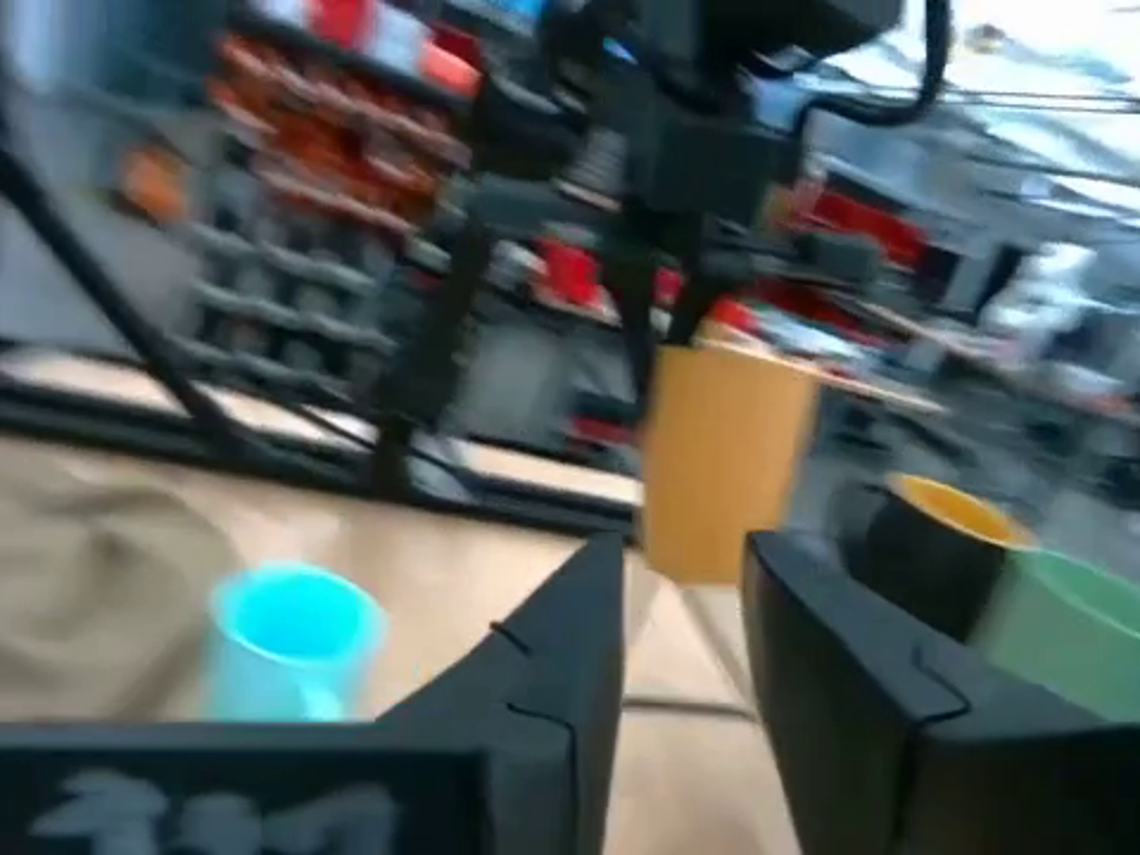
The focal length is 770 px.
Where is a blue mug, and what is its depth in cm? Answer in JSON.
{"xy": [300, 625], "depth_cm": 46.3}
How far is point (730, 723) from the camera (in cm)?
62.3
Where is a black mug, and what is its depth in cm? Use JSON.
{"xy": [927, 537], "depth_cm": 46.3}
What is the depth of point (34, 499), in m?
0.529
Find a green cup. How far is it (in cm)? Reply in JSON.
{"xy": [1081, 630], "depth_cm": 35.5}
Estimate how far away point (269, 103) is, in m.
2.051
